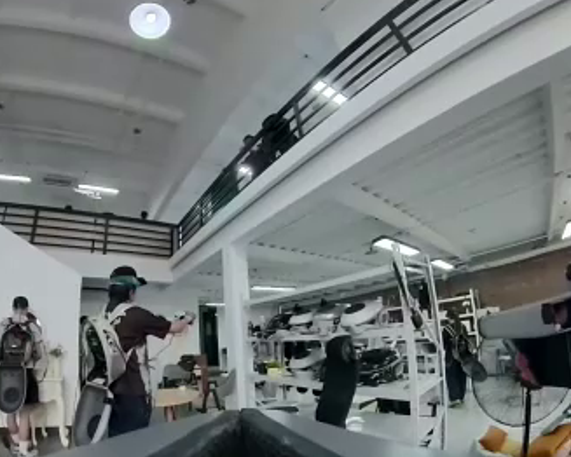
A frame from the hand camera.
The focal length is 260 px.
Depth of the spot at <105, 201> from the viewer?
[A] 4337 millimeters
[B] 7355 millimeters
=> B
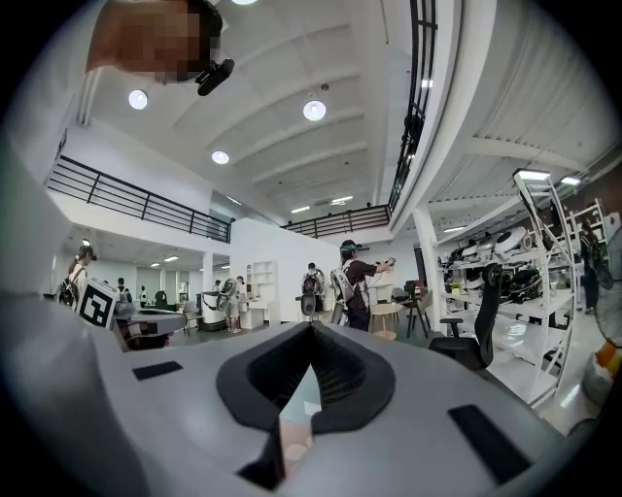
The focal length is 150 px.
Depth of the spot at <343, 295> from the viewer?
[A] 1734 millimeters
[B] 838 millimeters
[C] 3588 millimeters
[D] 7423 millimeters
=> A
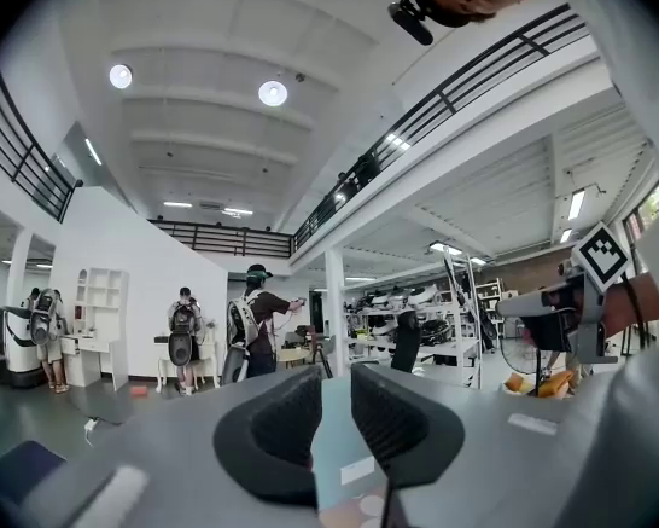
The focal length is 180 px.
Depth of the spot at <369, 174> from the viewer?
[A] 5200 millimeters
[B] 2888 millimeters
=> B
